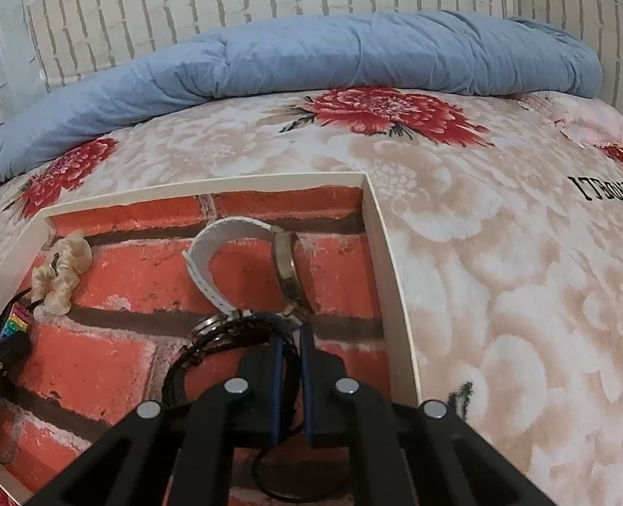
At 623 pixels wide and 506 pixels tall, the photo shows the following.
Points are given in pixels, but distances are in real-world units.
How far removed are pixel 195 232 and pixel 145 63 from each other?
18.83 inches

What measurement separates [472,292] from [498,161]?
0.659 ft

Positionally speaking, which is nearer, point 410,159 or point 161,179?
point 410,159

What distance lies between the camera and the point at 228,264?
180 mm

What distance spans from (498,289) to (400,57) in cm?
46.8

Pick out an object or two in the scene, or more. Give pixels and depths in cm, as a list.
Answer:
- tray [381, 239]: 15.5 cm
- white-strap watch [241, 253]: 18.6 cm

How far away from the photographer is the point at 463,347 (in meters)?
0.133

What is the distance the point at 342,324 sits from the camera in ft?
0.486

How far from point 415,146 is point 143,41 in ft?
3.105

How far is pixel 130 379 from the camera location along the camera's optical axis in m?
0.123

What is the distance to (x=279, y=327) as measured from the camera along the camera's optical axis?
0.127 m

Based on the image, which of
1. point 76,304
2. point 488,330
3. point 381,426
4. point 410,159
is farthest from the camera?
point 410,159

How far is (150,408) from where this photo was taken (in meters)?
0.058

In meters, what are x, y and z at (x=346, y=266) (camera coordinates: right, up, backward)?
(0.022, -0.008, -0.175)

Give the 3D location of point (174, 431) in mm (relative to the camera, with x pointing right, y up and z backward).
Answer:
(-35, -47, -57)

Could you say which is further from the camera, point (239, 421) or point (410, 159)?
point (410, 159)

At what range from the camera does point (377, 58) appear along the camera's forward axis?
0.421m

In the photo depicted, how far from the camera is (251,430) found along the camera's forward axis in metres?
0.060
